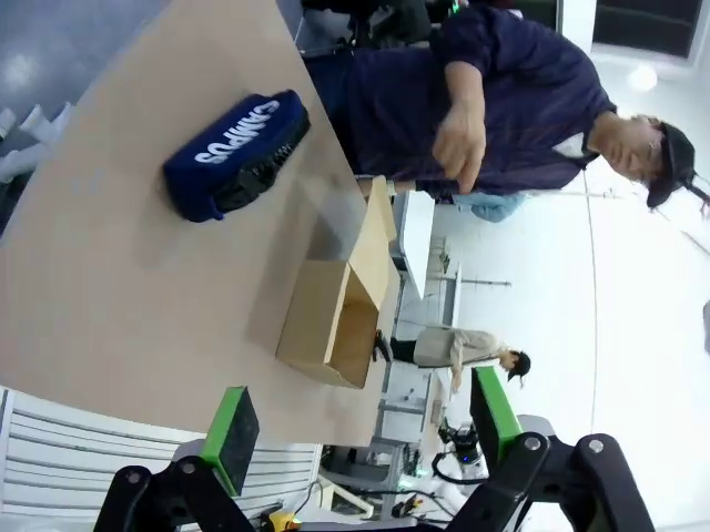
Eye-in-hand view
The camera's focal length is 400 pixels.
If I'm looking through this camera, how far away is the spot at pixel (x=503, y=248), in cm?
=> 453.7 centimetres
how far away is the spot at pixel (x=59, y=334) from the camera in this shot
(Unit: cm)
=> 27.3 centimetres
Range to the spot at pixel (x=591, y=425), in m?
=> 3.499 metres
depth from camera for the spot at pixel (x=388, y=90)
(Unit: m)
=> 0.847 metres
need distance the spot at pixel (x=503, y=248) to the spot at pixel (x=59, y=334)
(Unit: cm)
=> 471.0 centimetres
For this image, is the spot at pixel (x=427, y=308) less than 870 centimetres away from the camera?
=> yes
